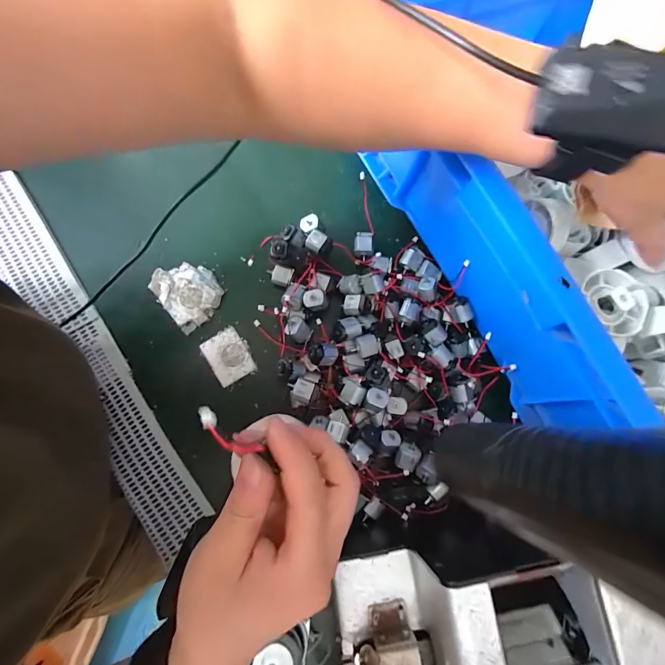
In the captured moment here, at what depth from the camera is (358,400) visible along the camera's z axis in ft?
1.05

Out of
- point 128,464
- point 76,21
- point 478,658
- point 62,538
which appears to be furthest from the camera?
point 128,464

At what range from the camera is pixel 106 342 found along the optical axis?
340 mm

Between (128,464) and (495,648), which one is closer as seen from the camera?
(495,648)

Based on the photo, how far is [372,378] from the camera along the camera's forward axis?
31.8 cm

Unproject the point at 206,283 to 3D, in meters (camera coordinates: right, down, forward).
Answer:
(-0.121, -0.047, 0.356)

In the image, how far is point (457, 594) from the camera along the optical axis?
194 mm

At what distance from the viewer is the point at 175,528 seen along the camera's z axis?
0.32m

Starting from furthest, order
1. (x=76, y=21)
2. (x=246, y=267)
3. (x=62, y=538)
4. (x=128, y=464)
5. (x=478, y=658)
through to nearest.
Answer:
1. (x=246, y=267)
2. (x=128, y=464)
3. (x=62, y=538)
4. (x=478, y=658)
5. (x=76, y=21)

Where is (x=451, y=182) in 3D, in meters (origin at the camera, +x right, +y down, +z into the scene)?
(0.086, -0.110, 0.271)

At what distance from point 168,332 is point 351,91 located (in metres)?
0.26

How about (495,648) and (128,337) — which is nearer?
(495,648)

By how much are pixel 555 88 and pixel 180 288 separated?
0.32 m

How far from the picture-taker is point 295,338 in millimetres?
339

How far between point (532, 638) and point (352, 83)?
0.33 m

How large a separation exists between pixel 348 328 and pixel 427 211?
0.13 m

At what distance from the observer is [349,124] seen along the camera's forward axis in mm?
204

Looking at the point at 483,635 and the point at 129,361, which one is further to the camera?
the point at 129,361

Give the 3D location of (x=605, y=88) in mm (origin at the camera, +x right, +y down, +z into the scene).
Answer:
(107, -95, 146)

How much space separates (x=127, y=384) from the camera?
334 mm

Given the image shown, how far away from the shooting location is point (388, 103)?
0.19 meters

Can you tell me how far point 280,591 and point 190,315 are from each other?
0.26 meters

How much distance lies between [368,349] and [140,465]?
0.22 meters
